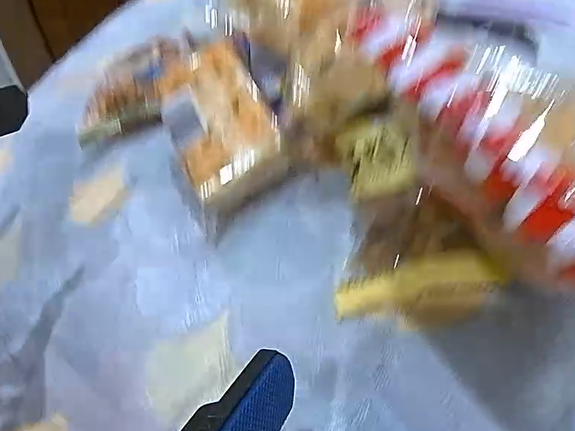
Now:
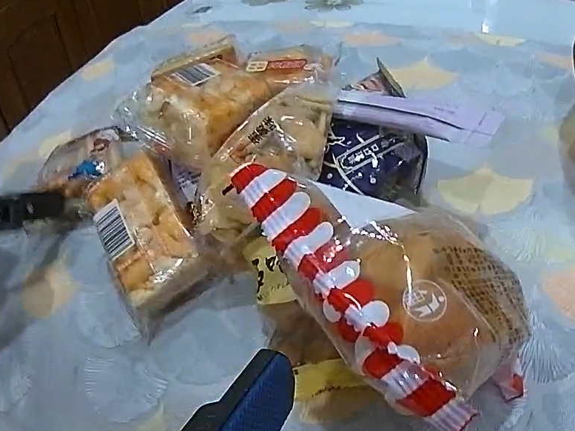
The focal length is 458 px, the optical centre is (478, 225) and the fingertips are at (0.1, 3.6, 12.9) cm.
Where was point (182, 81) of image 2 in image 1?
out of view
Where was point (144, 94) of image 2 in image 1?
out of view
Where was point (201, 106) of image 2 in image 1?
out of view
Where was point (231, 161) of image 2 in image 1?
[332, 36]
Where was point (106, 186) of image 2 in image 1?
[178, 75]
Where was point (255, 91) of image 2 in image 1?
out of view
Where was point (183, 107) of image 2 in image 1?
out of view
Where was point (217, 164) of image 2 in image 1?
[311, 44]
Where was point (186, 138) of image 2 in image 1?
[276, 20]
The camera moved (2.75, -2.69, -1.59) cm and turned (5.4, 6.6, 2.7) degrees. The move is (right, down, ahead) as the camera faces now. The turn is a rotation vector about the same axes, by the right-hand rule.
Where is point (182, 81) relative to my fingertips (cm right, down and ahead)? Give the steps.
Match in image 1: out of view, so can't triangulate
Depth by eye: about 20.1 cm
Right of the camera: about -16.0 cm
Down from the camera: about -7.8 cm
Offset = (right, down, depth) - fingertips = (-16.0, -7.8, 20.1) - (0.1, 3.6, 12.9) = (-16.1, -11.4, 7.2) cm
If I closed now, would that point be between the fingertips? no
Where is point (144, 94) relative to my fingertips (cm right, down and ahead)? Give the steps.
Match in image 1: out of view, so can't triangulate
Depth by eye: about 18.9 cm
Right of the camera: about -17.8 cm
Down from the camera: about -7.0 cm
Offset = (right, down, depth) - fingertips = (-17.8, -7.0, 18.9) - (0.1, 3.6, 12.9) = (-17.9, -10.6, 6.0) cm
If I closed now, would that point be between the fingertips? no
